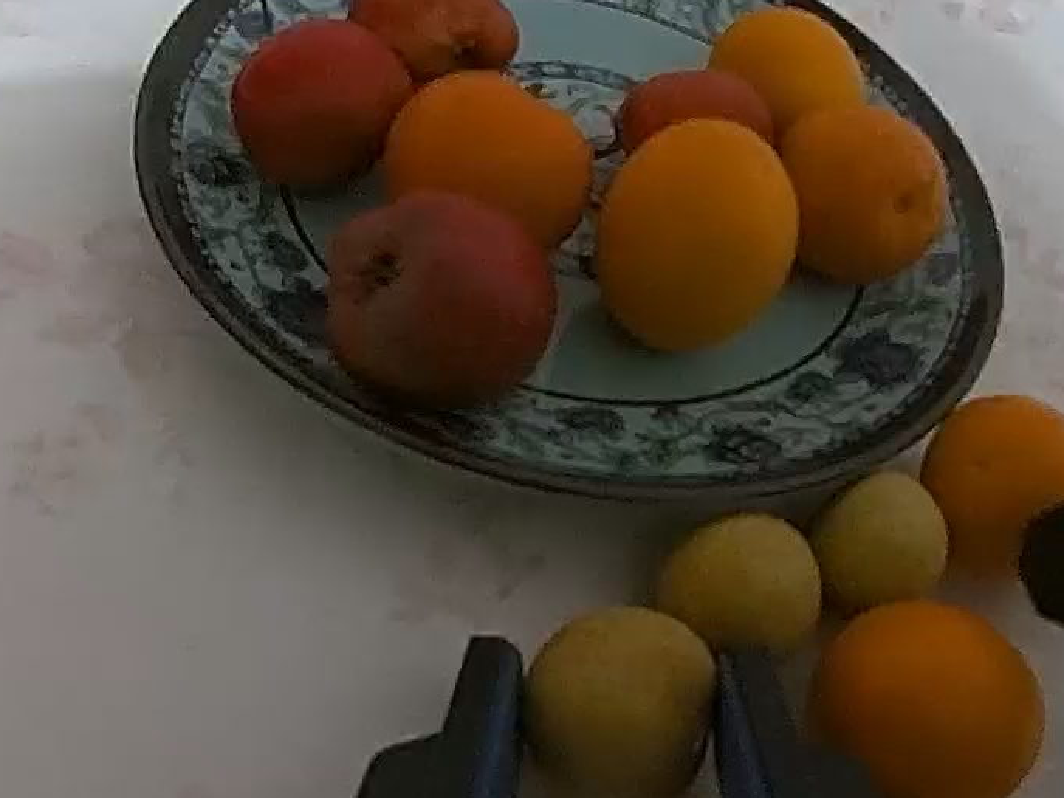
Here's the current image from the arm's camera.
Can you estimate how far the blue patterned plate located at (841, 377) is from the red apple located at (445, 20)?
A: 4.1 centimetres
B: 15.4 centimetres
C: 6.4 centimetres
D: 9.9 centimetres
D
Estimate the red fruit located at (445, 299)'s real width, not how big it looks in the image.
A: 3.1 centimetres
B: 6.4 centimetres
A
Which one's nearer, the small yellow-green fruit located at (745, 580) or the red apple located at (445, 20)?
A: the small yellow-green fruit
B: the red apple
A
